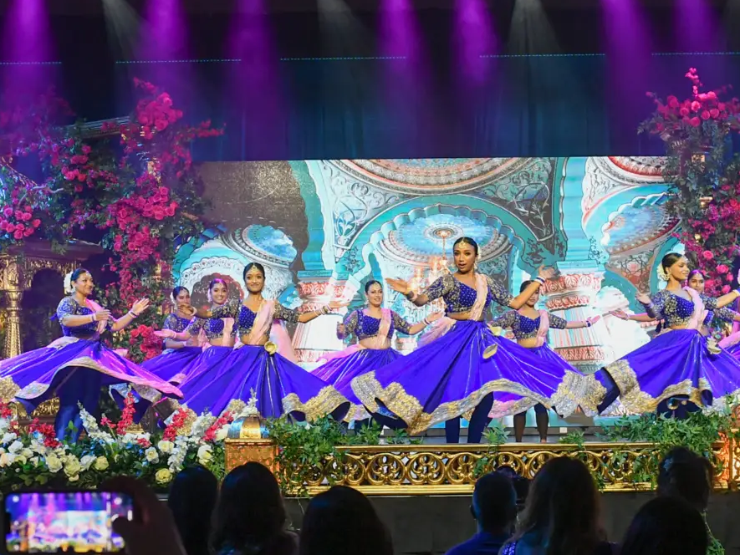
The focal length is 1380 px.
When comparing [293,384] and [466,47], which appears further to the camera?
[466,47]

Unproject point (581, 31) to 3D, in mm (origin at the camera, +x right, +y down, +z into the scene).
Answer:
(1882, -2189, 12237)

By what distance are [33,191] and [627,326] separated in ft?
17.8

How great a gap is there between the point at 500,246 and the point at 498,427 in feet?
9.79

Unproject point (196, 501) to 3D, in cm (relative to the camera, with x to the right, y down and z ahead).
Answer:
(-54, 70, 430)

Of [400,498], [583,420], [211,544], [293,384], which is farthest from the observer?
[583,420]

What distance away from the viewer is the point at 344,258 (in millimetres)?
12798

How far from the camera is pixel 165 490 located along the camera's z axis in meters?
7.22

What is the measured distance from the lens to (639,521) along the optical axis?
3.19 m

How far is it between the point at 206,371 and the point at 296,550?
228 inches

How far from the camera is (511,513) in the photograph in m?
4.72

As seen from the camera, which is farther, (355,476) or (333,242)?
(333,242)

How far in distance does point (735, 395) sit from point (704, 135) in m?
4.61

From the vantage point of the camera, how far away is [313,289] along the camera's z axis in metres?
12.8

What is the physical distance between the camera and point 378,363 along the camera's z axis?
923cm

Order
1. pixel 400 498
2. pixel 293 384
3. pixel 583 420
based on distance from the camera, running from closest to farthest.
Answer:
pixel 400 498
pixel 293 384
pixel 583 420

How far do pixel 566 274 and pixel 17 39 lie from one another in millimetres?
5382

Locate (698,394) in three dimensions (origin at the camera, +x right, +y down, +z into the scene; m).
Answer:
(2.24, 0.80, 9.34)

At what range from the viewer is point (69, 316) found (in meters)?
10.1

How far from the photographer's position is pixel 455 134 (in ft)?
41.7

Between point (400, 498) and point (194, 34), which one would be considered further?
point (194, 34)

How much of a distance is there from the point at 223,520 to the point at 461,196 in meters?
9.31

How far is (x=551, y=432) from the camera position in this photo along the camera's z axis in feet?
38.9
